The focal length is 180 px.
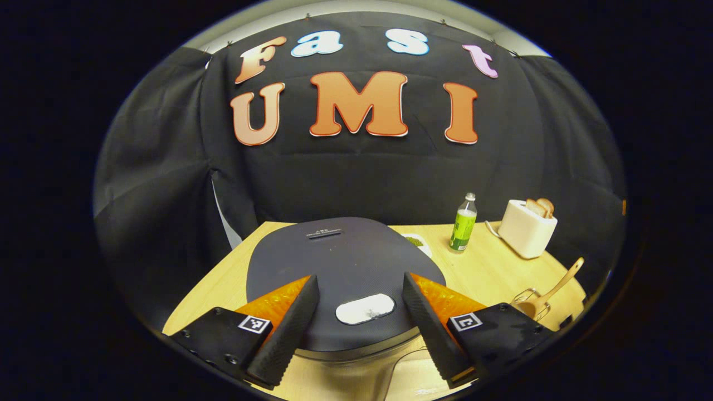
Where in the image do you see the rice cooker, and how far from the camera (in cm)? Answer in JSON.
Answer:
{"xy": [345, 262], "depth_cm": 19.6}

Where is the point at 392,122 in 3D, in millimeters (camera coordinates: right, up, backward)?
(134, 346, -598)

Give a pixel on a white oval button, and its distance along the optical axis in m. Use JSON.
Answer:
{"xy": [366, 309], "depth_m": 0.126}

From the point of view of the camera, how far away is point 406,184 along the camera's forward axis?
0.698 metres

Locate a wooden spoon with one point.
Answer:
(549, 292)

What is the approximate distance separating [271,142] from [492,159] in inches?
38.88

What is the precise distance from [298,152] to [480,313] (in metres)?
0.763

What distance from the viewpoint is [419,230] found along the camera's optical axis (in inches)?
26.91

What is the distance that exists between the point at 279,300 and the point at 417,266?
15.0cm

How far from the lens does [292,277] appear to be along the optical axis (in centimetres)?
16.7

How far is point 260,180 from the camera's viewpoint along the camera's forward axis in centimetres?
76.6

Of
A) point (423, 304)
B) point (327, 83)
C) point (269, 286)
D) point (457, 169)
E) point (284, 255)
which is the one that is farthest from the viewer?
point (457, 169)

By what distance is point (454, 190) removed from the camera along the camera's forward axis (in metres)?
0.685

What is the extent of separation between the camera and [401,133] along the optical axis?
0.614 metres

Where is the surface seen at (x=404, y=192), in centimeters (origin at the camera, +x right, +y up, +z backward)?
(19.4, 4.8, -71.3)

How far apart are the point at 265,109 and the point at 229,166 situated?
0.434m

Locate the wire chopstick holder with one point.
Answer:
[526, 296]

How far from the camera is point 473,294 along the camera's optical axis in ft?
1.026

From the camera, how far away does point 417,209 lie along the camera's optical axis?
0.737 metres

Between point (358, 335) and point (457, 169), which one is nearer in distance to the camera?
point (358, 335)

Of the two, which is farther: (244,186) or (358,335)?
(244,186)
